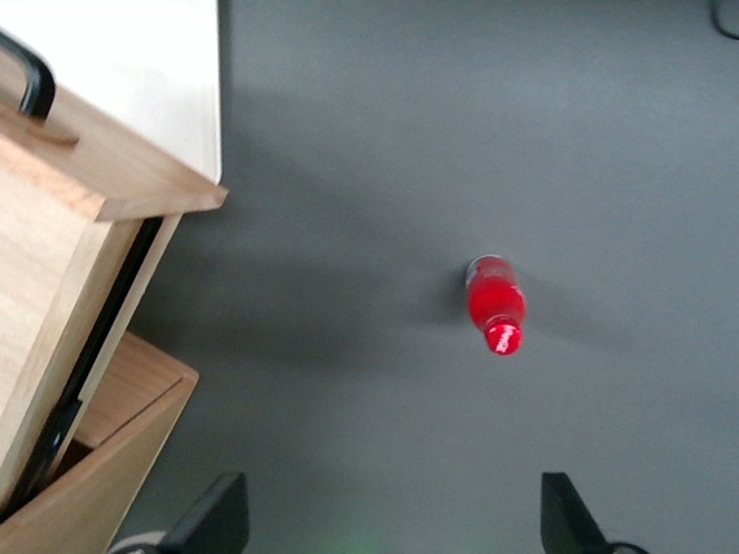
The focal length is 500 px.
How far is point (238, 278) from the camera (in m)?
0.583
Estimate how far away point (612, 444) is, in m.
0.625
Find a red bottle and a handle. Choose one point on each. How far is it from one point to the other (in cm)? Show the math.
Red bottle: pixel (497, 307), depth ≈ 42.0 cm
Handle: pixel (33, 80), depth ≈ 26.9 cm
Gap in the image plane ≈ 30.2 cm
Depth gap = 42.0 − 26.9 = 15.1 cm
Total distance = √(gap in the image plane² + depth gap²) = √(30.2² + 15.1²) = 33.8 cm
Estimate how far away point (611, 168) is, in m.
0.522
